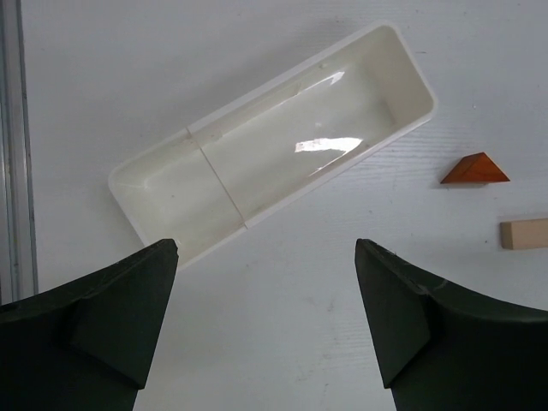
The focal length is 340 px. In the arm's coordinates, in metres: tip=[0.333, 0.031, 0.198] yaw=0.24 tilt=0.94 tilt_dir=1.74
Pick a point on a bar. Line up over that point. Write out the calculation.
Bar: pixel (524, 233)
Going straight down, the gripper lands at: (253, 235)
Error right in the image ≈ 0.288 m
Error up in the image ≈ -0.001 m
Image right, in the arm's axes = (cos(yaw), sin(yaw)) = (cos(0.24), sin(0.24)) = (0.971, 0.238)
Image up, in the arm's axes = (-sin(yaw), cos(yaw)) = (-0.238, 0.971)
Move = error right × image right + error up × image up = 0.288 × (0.971, 0.238) + (-0.001) × (-0.238, 0.971) = (0.280, 0.068) m
Target = tip + move = (0.333, 0.031) + (0.280, 0.068) = (0.613, 0.099) m
Length of the move = √(0.280² + 0.068²) = 0.288 m
Lined up to begin with (within 0.02 m)? 0.288 ≥ 0.02, so no
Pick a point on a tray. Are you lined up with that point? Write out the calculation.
Tray: pixel (402, 47)
Going straight down, the gripper lands at: (253, 235)
Error right in the image ≈ 0.130 m
Error up in the image ≈ 0.164 m
Image right, in the arm's axes = (cos(yaw), sin(yaw)) = (cos(0.24), sin(0.24)) = (0.971, 0.238)
Image up, in the arm's axes = (-sin(yaw), cos(yaw)) = (-0.238, 0.971)
Move = error right × image right + error up × image up = 0.130 × (0.971, 0.238) + 0.164 × (-0.238, 0.971) = (0.087, 0.190) m
Target = tip + move = (0.333, 0.031) + (0.087, 0.190) = (0.420, 0.221) m
Length of the move = √(0.087² + 0.190²) = 0.209 m
Lined up (within 0.02 m)? 0.209 ≥ 0.02, so no
